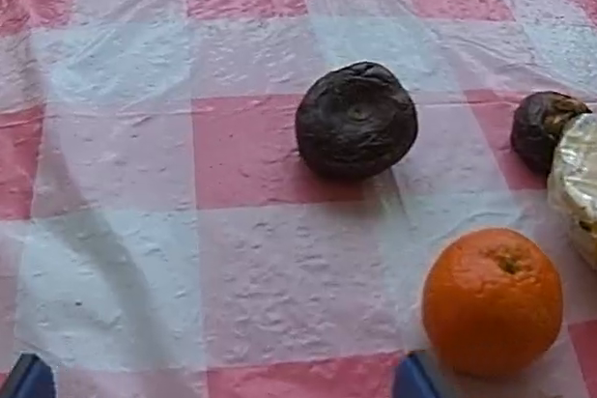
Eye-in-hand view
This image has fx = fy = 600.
Explaining to a person looking back at the camera: is the dark fruit at (354, 125) on their left or right relative to the orange at (494, 291)?
Answer: right
If this image were projected onto a see-through screen, is the orange at (494, 291) on the left or right for viewers on the projector's side?
Answer: right
